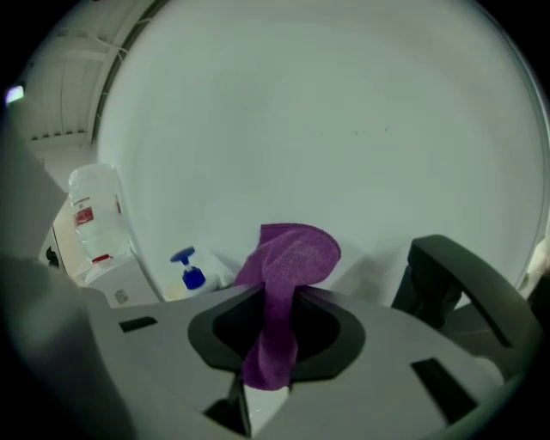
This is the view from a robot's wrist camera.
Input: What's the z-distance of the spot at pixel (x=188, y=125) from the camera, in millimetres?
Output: 169 millimetres
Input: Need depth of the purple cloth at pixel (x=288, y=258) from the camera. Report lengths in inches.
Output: 3.7 inches
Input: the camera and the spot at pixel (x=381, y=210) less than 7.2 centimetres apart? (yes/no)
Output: No
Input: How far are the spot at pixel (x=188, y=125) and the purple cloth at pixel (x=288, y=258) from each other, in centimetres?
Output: 26.0 centimetres
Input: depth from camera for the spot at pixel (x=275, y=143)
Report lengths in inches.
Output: 5.4 inches
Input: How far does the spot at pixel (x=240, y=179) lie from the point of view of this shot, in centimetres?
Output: 16.3 centimetres
